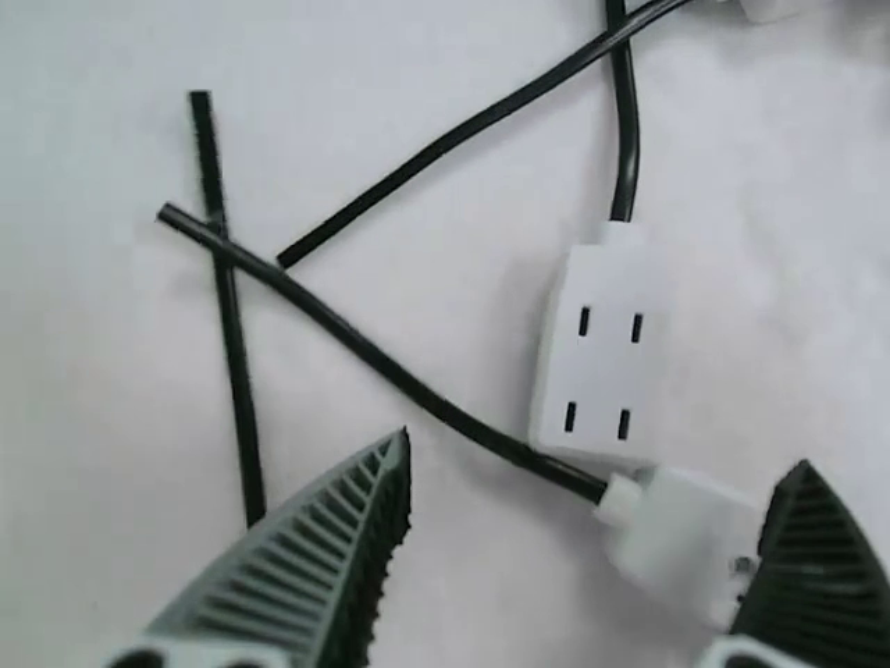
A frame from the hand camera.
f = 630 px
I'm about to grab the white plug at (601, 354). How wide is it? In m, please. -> 0.026 meters wide.
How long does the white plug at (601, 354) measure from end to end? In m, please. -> About 0.053 meters.
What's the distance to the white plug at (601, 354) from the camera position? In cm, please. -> Looks like 13.8 centimeters.
